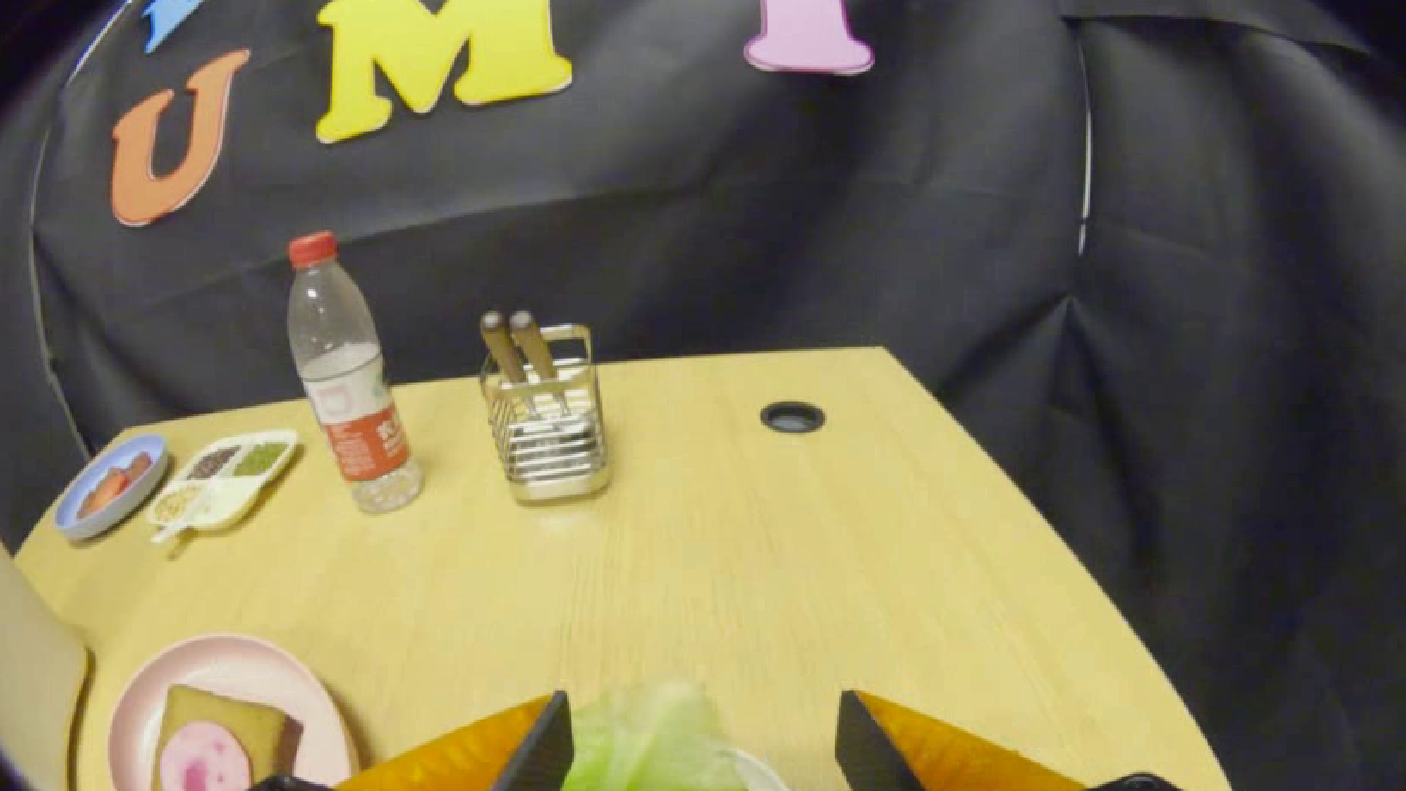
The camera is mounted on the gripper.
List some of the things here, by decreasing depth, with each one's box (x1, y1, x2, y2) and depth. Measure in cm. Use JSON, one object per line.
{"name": "metal wire basket", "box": [481, 325, 610, 504], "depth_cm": 36.8}
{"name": "plastic bottle", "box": [287, 232, 421, 512], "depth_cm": 29.3}

